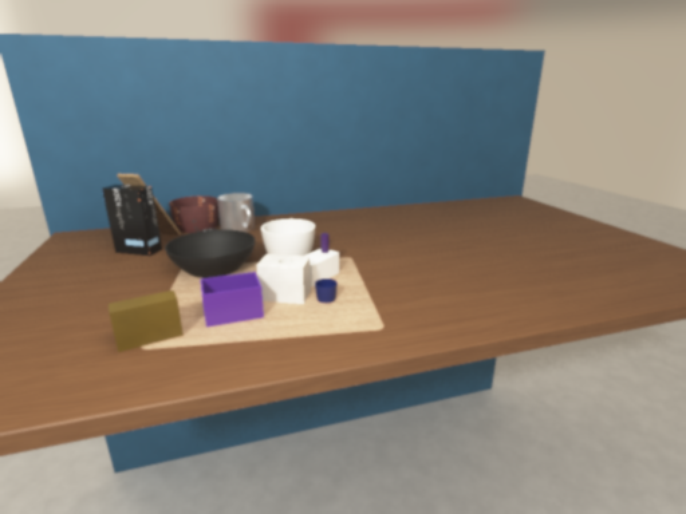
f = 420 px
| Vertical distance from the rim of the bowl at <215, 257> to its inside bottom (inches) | 2 inches |
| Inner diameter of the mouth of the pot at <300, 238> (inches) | 4 inches |
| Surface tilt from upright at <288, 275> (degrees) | 0° |
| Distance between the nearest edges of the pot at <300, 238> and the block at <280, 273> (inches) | 3 inches |
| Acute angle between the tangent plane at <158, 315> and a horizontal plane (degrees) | 90° |
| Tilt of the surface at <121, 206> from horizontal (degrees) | 90° |
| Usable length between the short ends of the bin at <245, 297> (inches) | 3 inches |
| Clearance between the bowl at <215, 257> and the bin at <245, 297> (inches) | 3 inches |
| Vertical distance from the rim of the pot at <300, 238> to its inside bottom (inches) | 3 inches |
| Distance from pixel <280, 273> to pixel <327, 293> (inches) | 3 inches |
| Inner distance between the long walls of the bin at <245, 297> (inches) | 2 inches |
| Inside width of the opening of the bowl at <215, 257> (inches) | 6 inches |
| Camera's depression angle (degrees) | 21° |
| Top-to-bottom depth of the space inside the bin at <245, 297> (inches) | 2 inches |
